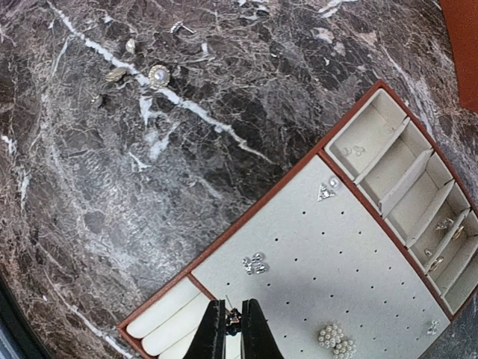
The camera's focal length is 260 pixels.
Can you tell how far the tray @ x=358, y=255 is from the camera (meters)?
Approximately 0.12 meters
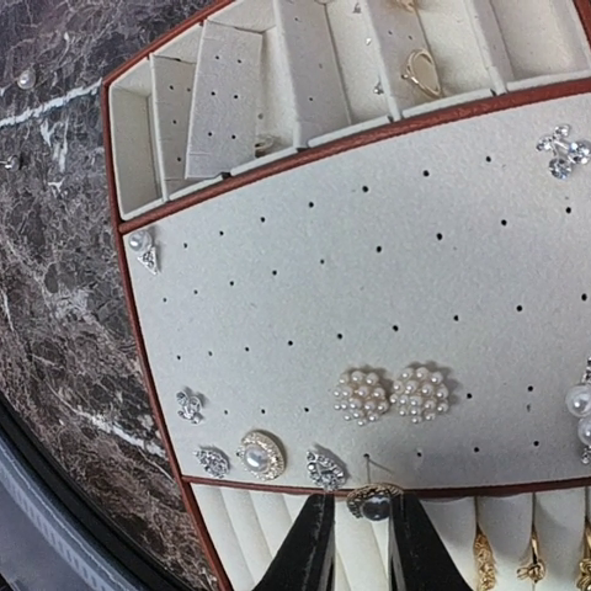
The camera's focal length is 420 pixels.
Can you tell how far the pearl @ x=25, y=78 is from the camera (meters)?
Approximately 0.17 meters
